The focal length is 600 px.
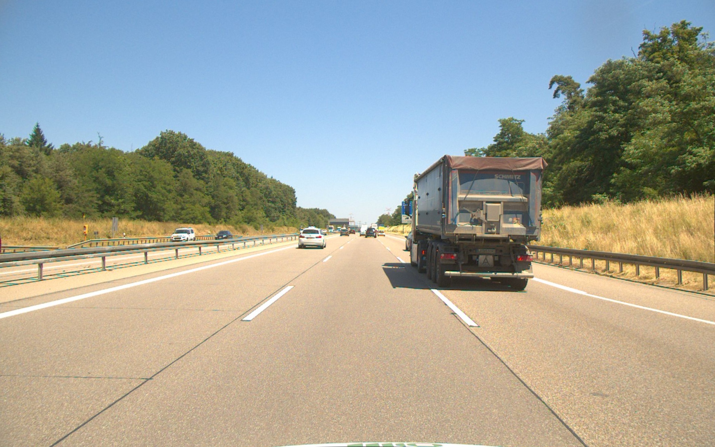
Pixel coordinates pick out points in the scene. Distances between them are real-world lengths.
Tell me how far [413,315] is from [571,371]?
434cm

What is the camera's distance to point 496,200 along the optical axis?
46.6 ft

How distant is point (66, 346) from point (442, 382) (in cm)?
474

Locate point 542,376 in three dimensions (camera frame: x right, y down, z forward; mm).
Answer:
(1870, 1565, 6294)

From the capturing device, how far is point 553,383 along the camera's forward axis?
614 centimetres

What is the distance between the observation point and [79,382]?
582 cm

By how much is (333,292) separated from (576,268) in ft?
49.1

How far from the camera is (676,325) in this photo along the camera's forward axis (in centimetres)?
1015

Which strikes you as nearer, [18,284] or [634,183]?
[18,284]

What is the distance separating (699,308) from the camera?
41.0 ft

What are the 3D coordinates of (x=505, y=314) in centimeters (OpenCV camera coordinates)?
(260, 166, 1101)

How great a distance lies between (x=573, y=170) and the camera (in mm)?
64186

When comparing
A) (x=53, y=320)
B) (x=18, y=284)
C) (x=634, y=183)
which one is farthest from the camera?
(x=634, y=183)

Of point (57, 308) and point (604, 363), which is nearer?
point (604, 363)

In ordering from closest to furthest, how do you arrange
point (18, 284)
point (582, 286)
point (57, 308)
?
1. point (57, 308)
2. point (18, 284)
3. point (582, 286)

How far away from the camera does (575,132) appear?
62076 millimetres

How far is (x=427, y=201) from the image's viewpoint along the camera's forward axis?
65.5 ft

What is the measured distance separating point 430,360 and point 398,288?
847 centimetres

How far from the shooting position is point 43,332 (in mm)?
8445

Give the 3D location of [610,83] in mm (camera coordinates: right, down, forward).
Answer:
(22314, -11749, 54256)

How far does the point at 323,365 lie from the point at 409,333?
2377 millimetres

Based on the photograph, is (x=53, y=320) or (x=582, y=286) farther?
(x=582, y=286)

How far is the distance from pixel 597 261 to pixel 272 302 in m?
18.4
